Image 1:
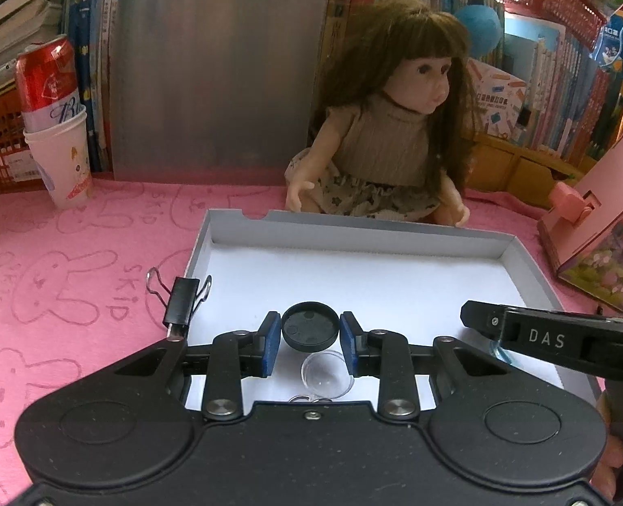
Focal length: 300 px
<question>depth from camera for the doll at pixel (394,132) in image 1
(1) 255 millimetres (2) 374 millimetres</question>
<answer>(1) 255 millimetres</answer>
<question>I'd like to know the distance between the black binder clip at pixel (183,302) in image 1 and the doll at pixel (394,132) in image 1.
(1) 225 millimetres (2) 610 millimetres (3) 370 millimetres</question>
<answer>(1) 225 millimetres</answer>
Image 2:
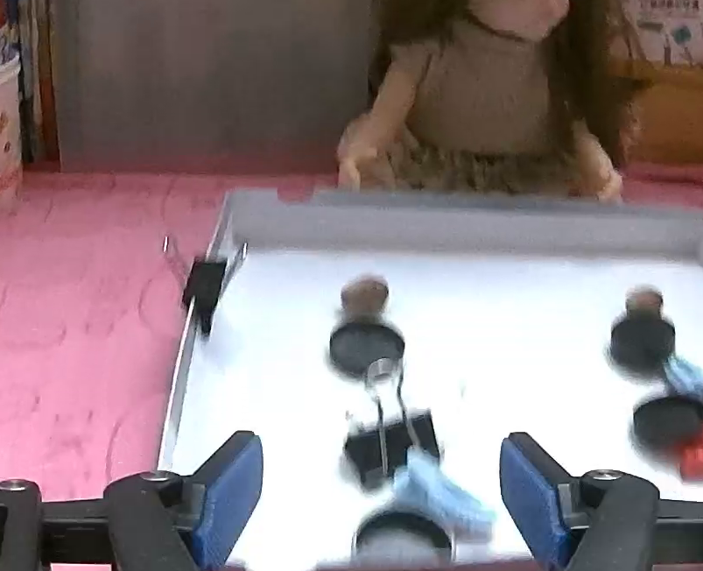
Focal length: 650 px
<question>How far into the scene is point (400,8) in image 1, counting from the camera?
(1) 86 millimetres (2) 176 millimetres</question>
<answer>(2) 176 millimetres</answer>
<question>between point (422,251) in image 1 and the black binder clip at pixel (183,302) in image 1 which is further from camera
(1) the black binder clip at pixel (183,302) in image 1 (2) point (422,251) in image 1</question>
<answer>(2) point (422,251) in image 1</answer>
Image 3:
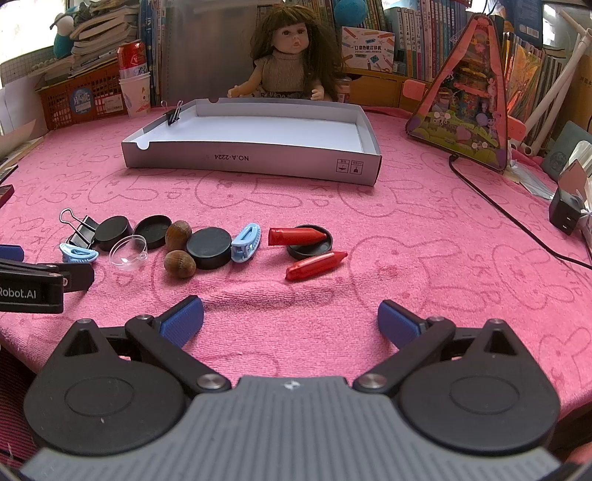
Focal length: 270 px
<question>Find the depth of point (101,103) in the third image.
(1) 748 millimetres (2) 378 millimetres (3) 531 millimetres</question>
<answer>(3) 531 millimetres</answer>
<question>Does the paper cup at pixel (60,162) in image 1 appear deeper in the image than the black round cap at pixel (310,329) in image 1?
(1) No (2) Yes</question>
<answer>(2) Yes</answer>
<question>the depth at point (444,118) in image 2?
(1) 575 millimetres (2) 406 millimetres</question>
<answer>(2) 406 millimetres</answer>
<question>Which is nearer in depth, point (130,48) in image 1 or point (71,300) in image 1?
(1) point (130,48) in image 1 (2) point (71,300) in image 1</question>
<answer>(2) point (71,300) in image 1</answer>
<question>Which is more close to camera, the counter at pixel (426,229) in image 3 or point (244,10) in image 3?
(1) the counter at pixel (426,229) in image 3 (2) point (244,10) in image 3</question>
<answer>(1) the counter at pixel (426,229) in image 3</answer>
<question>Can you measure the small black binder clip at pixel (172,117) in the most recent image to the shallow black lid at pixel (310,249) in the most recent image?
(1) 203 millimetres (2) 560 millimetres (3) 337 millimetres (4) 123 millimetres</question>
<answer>(3) 337 millimetres</answer>
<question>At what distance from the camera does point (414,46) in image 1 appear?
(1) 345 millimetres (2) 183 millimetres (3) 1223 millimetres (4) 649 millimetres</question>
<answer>(2) 183 millimetres</answer>
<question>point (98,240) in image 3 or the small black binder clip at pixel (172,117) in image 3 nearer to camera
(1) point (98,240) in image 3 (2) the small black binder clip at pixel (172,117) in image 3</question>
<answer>(1) point (98,240) in image 3</answer>
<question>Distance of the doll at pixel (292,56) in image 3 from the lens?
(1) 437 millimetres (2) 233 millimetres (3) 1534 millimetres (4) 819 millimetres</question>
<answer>(1) 437 millimetres</answer>
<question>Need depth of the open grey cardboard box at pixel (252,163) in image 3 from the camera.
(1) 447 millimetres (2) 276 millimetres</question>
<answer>(2) 276 millimetres</answer>
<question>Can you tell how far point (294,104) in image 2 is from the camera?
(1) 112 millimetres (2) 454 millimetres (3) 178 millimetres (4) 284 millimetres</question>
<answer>(2) 454 millimetres</answer>
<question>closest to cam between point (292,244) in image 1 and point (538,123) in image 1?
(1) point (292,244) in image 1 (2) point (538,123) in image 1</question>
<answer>(1) point (292,244) in image 1</answer>
